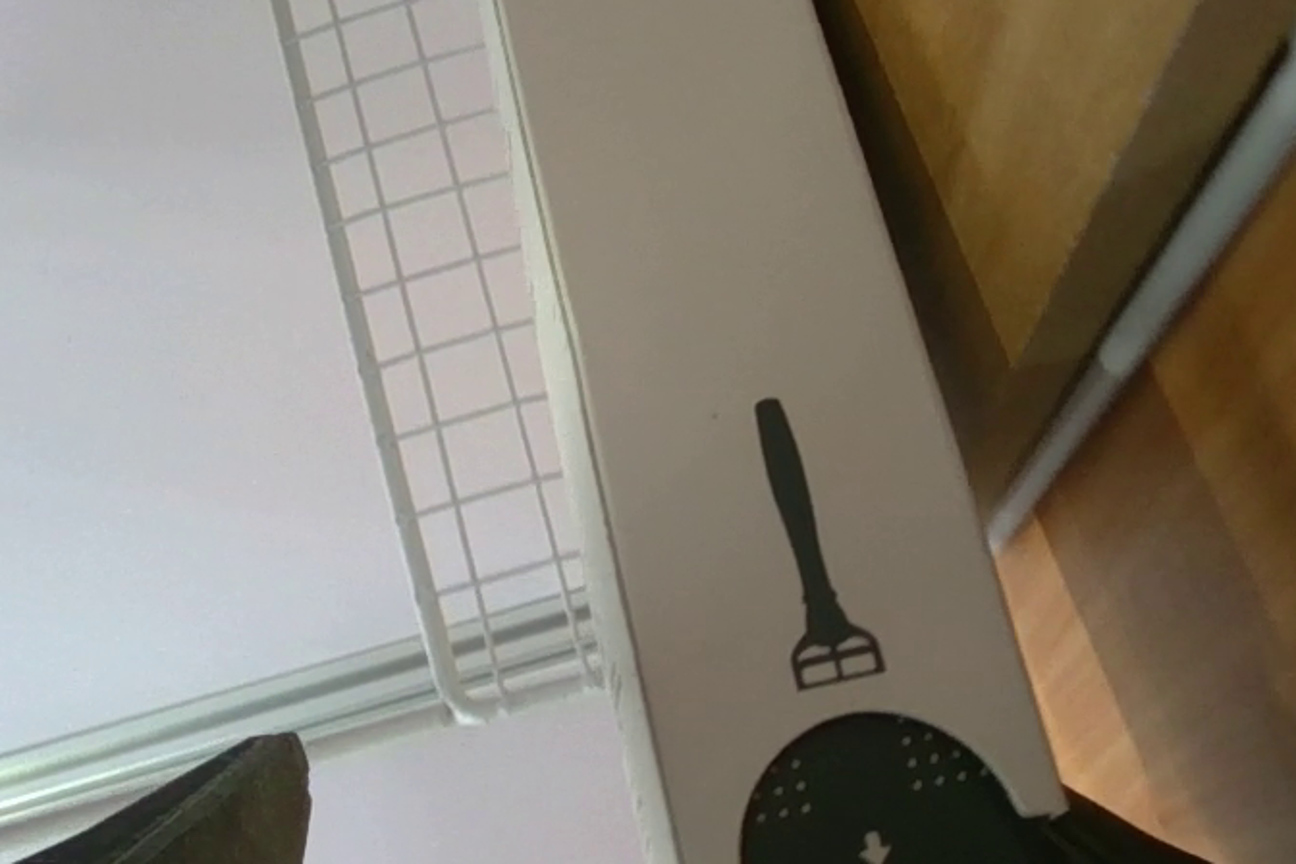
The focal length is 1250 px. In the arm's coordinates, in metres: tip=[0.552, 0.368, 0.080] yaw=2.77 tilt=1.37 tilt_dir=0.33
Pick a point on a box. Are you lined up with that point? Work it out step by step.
Box: pixel (772, 367)
Going straight down, the gripper lands at: (1103, 634)
Error right in the image: about -0.036 m
Error up in the image: about 0.028 m
Image right, in the arm's axes = (cos(yaw), sin(yaw)) = (cos(2.77), sin(2.77)) = (-0.932, 0.363)
Image up, in the arm's axes = (-sin(yaw), cos(yaw)) = (-0.363, -0.932)
Move = error right * image right + error up * image up = -0.036 * (-0.932, 0.363) + 0.028 * (-0.363, -0.932) = (0.023, -0.039) m
Goal = tip + move = (0.552, 0.368) + (0.023, -0.039) = (0.575, 0.329) m
Distance to move = sqrt(0.023^2 + (-0.039)^2) = 0.045 m
Lined up (within 0.02 m)? 0.045 >= 0.02, so no
